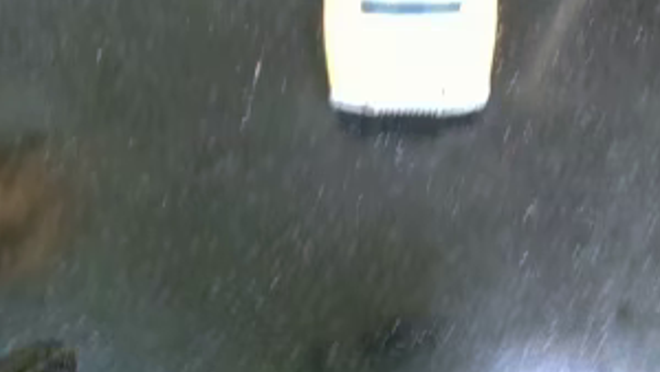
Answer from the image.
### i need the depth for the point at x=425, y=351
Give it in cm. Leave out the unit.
24.9

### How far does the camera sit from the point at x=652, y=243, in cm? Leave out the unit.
25.1

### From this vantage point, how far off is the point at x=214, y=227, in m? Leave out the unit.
0.266

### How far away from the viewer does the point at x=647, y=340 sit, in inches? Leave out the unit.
9.6

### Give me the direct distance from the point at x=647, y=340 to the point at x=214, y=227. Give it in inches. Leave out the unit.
6.3

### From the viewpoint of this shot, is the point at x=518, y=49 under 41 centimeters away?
Yes.

